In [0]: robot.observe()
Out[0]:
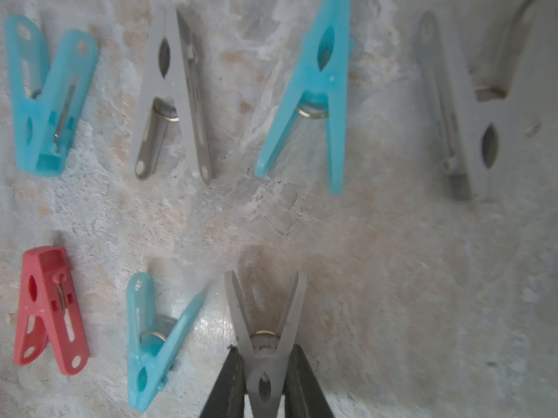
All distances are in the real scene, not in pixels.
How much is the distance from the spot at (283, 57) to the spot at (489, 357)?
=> approx. 5.0 in
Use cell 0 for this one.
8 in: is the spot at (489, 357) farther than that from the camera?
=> no
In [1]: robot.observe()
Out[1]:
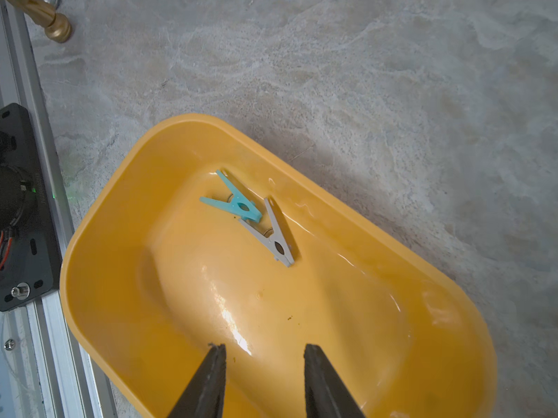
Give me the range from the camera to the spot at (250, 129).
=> approx. 9.1 in
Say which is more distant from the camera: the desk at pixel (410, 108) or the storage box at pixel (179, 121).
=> the desk
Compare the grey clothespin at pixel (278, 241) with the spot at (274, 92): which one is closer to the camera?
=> the grey clothespin at pixel (278, 241)
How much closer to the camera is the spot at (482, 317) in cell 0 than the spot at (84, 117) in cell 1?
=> 6.5 in
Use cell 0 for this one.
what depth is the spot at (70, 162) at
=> approx. 4.0 in
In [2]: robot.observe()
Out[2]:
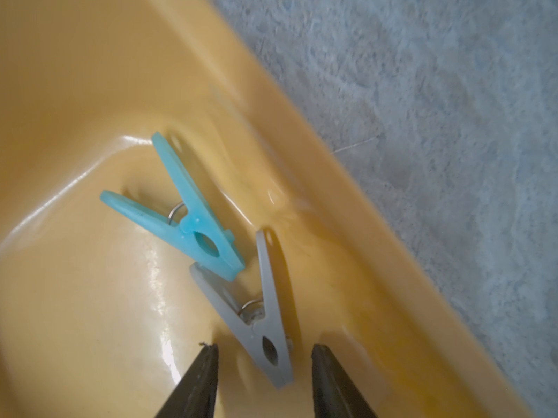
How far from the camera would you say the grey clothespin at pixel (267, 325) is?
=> approx. 3.5 in
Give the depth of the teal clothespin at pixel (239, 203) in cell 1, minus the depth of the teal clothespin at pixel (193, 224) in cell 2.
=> 4.7 in
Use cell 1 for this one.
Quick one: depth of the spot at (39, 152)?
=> approx. 9.6 in
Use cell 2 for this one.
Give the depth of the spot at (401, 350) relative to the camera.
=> approx. 4.2 in
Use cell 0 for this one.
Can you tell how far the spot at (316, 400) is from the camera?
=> approx. 2.5 in
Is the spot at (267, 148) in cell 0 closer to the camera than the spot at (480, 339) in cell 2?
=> yes
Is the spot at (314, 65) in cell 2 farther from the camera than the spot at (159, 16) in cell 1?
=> no
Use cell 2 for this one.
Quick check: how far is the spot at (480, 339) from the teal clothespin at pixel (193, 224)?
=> approx. 5.4 in
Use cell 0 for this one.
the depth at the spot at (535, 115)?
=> approx. 3.2 in
